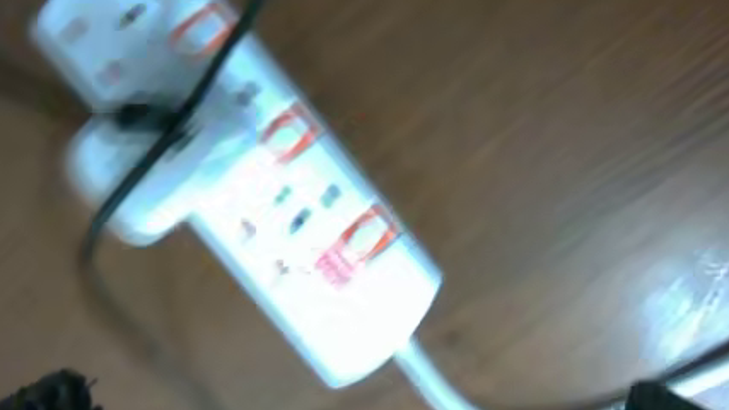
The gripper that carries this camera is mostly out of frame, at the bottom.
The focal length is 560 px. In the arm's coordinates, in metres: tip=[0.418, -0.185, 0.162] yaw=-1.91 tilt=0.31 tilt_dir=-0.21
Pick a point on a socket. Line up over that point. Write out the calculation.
Socket: pixel (262, 187)
Going straight down, the gripper lands at: (376, 240)
Error right in the picture ≈ -0.048 m
Error up in the picture ≈ 0.022 m
Picture right, in the arm's axes = (cos(yaw), sin(yaw)) = (cos(-1.91), sin(-1.91)) = (-0.333, -0.943)
Picture up, in the arm's axes = (-sin(yaw), cos(yaw)) = (0.943, -0.333)
Move = error right × picture right + error up × picture up = -0.048 × (-0.333, -0.943) + 0.022 × (0.943, -0.333) = (0.037, 0.038) m
Goal = tip + move = (0.418, -0.185) + (0.037, 0.038) = (0.455, -0.147) m
Distance to move = √(0.037² + 0.038²) = 0.053 m
Lined up before moving (within 0.02 m)? 0.053 ≥ 0.02, so no
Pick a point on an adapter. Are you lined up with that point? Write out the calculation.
Adapter: pixel (135, 187)
Going straight down, the gripper lands at: (376, 240)
Error right in the picture ≈ -0.090 m
Error up in the picture ≈ 0.026 m
Picture right, in the arm's axes = (cos(yaw), sin(yaw)) = (cos(-1.91), sin(-1.91)) = (-0.333, -0.943)
Picture up, in the arm's axes = (-sin(yaw), cos(yaw)) = (0.943, -0.333)
Move = error right × picture right + error up × picture up = -0.090 × (-0.333, -0.943) + 0.026 × (0.943, -0.333) = (0.054, 0.076) m
Goal = tip + move = (0.418, -0.185) + (0.054, 0.076) = (0.472, -0.109) m
Distance to move = √(0.054² + 0.076²) = 0.093 m
Lined up (within 0.02 m)? 0.093 ≥ 0.02, so no
